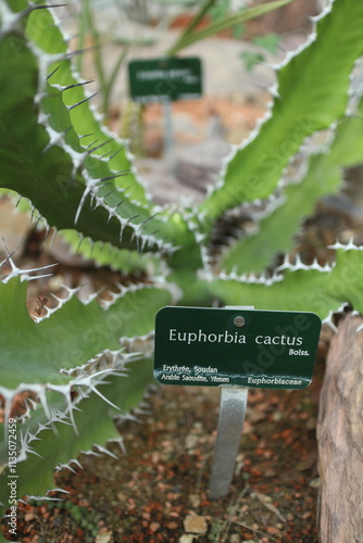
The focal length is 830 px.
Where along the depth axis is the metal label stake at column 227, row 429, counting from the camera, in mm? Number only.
507
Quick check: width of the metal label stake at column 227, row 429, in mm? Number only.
13
